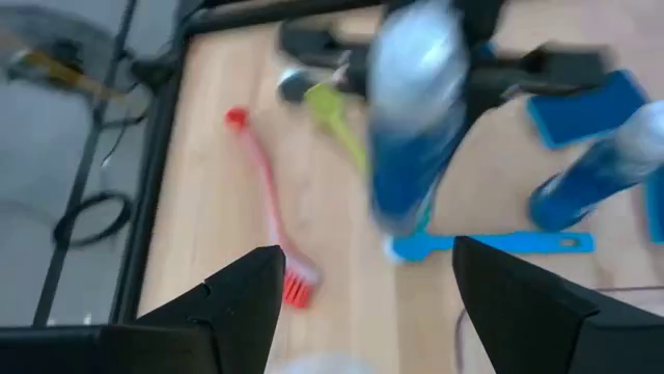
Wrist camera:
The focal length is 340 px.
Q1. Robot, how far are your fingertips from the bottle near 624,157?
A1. 21.3 centimeters from the fingertips.

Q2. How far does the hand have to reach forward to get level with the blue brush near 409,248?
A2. Around 20.1 centimeters forward.

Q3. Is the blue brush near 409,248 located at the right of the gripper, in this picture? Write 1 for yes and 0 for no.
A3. 1

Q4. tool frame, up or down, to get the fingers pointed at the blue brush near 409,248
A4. The gripper should go down.

